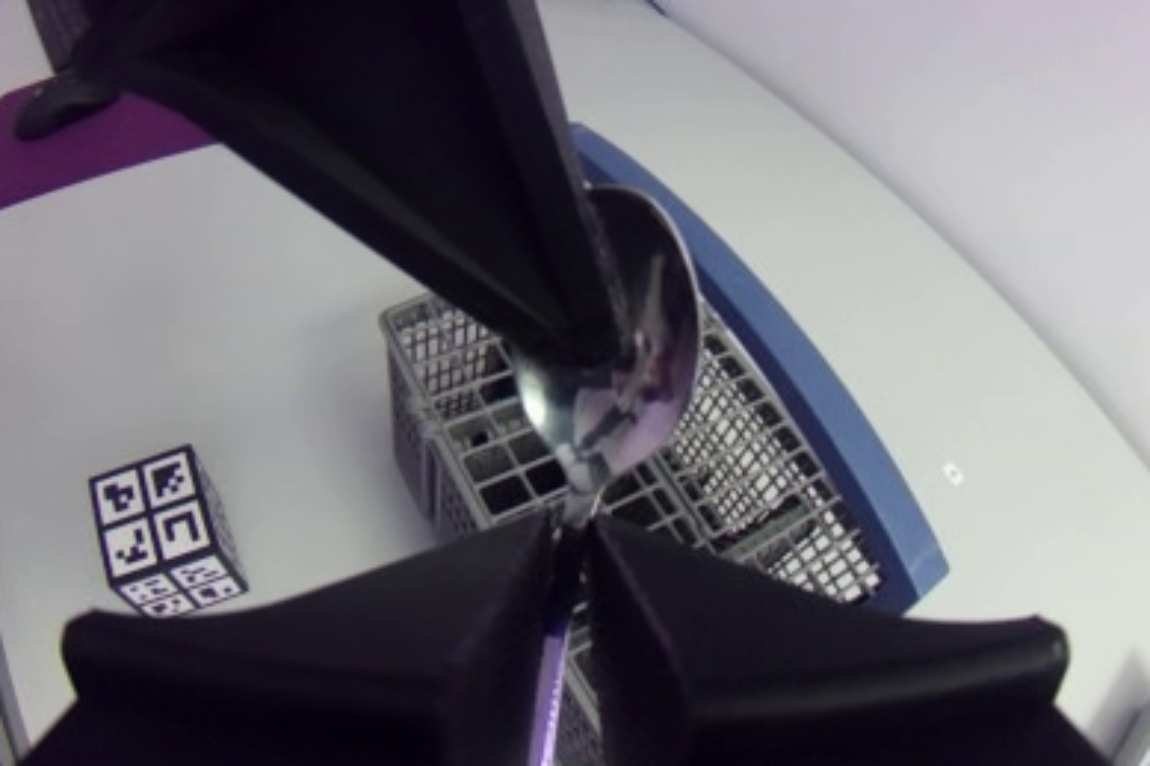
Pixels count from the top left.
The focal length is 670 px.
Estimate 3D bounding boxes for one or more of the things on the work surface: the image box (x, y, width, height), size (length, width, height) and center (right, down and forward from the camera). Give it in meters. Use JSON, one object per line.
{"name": "black and white marker cube", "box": [89, 447, 159, 171], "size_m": [0.068, 0.066, 0.061], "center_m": [-0.199, 0.084, 0.287]}

